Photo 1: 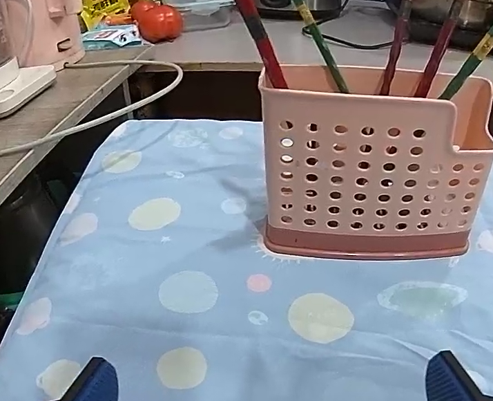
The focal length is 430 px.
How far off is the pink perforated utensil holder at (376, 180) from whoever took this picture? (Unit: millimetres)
I'd estimate 309 mm.

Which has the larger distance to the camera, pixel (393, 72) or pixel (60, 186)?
It would be pixel (60, 186).

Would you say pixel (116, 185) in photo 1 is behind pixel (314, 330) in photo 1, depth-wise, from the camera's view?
yes

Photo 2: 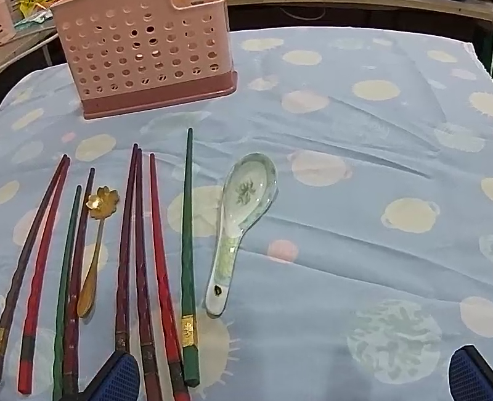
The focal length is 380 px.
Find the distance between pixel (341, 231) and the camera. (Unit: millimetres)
244 mm from the camera.

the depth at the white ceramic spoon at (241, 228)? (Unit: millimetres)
Estimated at 258 mm.

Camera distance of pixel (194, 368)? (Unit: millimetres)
182 mm.

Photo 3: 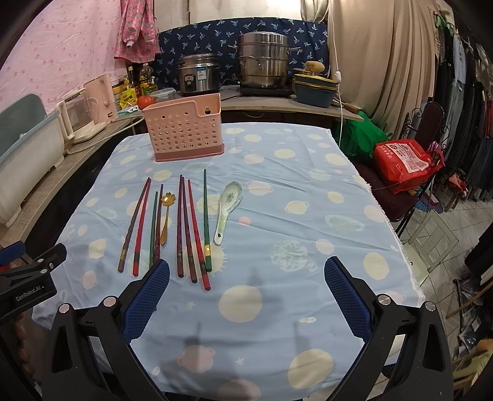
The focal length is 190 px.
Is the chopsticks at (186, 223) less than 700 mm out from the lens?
yes

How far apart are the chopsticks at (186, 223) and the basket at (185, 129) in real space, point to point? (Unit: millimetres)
Roughly 241 mm in a straight line.

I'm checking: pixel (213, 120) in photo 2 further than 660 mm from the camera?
no

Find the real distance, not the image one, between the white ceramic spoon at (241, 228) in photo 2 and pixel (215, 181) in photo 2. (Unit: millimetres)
They're about 56 mm apart.

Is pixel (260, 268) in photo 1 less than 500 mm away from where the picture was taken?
yes

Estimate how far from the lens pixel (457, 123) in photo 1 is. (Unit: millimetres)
About 335 mm.

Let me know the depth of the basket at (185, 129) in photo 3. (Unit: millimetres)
That's 405 mm.

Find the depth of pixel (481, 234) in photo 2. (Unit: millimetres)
Around 227 mm.

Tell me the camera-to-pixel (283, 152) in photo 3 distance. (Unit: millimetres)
About 465 mm.

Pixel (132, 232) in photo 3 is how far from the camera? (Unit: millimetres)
Its depth is about 284 mm.

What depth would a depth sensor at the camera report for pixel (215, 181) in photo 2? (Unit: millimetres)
I'd estimate 298 mm.

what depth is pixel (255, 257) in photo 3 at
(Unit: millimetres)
I'd say 253 mm.

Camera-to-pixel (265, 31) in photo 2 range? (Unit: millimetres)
About 571 mm.

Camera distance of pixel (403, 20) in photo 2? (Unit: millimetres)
About 760 mm from the camera.

